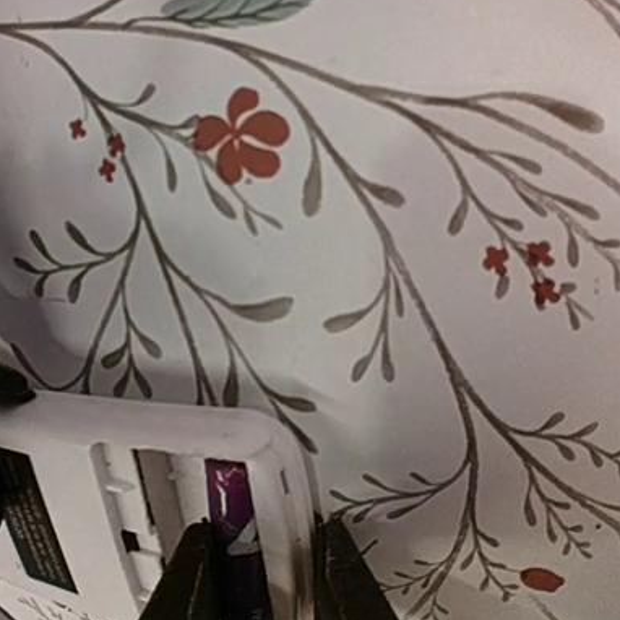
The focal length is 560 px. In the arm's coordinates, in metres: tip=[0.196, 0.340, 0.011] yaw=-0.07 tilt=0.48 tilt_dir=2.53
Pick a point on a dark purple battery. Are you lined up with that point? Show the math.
Dark purple battery: pixel (229, 523)
Spot straight below the gripper: (276, 528)
Offset right in the image ~ -0.003 m
Offset up in the image ~ 0.012 m
Image right, in the arm's axes = (cos(yaw), sin(yaw)) = (cos(-0.07), sin(-0.07)) = (0.998, -0.070)
Image up, in the arm's axes = (-sin(yaw), cos(yaw)) = (0.070, 0.998)
Move = offset right * image right + offset up * image up = -0.003 * (0.998, -0.070) + 0.012 * (0.070, 0.998) = (-0.002, 0.012) m
Target = tip + move = (0.196, 0.340) + (-0.002, 0.012) = (0.194, 0.352) m
Length of the move = sqrt((-0.002)**2 + 0.012**2) = 0.012 m
Lined up (within 0.02 m)? 0.012 < 0.02, so yes
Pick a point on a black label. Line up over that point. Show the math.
Black label: pixel (8, 469)
Spot straight below the gripper: (276, 528)
Offset right in the image ~ -0.051 m
Offset up in the image ~ 0.009 m
Image right, in the arm's axes = (cos(yaw), sin(yaw)) = (cos(-0.07), sin(-0.07)) = (0.998, -0.070)
Image up, in the arm's axes = (-sin(yaw), cos(yaw)) = (0.070, 0.998)
Move = offset right * image right + offset up * image up = -0.051 * (0.998, -0.070) + 0.009 * (0.070, 0.998) = (-0.050, 0.013) m
Target = tip + move = (0.196, 0.340) + (-0.050, 0.013) = (0.146, 0.353) m
Length of the move = sqrt((-0.050)**2 + 0.013**2) = 0.052 m
Lined up to begin with (within 0.02 m)? 0.052 >= 0.02, so no
